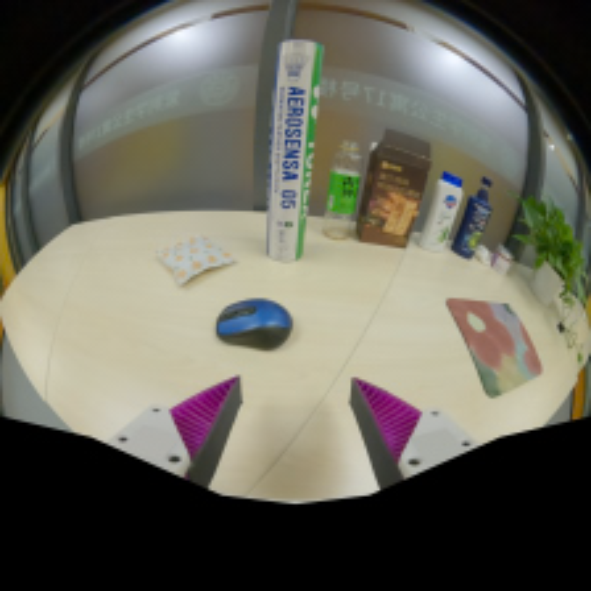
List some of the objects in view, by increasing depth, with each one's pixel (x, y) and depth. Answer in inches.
1. blue computer mouse: [259, 323]; 9.9 in
2. brown cardboard box: [399, 167]; 14.2 in
3. patterned tissue packet: [196, 254]; 14.3 in
4. clear plastic bottle: [346, 167]; 14.9 in
5. white bottle: [449, 191]; 15.2 in
6. dark blue bottle: [478, 212]; 16.0 in

